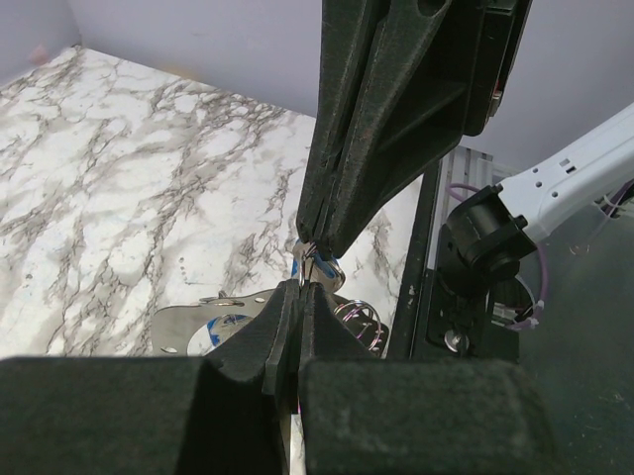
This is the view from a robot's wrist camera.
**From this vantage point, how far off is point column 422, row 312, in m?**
0.490 m.

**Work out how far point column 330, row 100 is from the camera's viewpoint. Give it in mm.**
124 mm.

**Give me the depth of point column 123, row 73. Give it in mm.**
711 mm.

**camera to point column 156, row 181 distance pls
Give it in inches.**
22.0 in.

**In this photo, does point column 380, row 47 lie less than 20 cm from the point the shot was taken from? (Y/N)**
Y.

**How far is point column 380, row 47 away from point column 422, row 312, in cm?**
41.7 cm.

